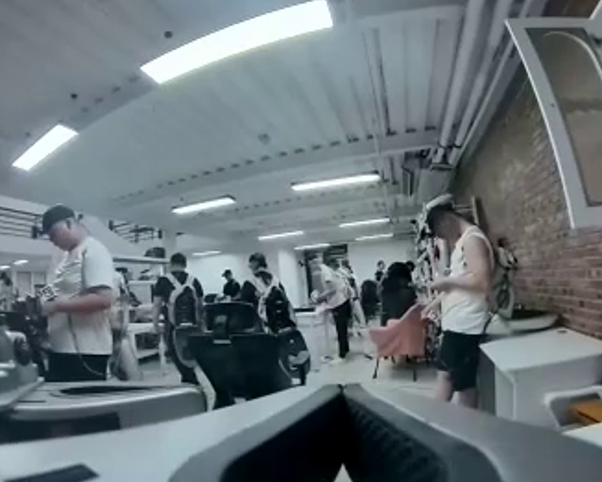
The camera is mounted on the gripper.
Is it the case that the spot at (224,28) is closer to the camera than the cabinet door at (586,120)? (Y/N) N
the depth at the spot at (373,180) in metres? 3.57 meters
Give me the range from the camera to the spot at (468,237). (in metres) 1.42 meters
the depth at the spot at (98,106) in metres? 2.14 meters
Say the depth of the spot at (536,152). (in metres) 1.43 meters
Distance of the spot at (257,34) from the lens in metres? 1.34 meters
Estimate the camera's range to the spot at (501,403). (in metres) 1.08 meters
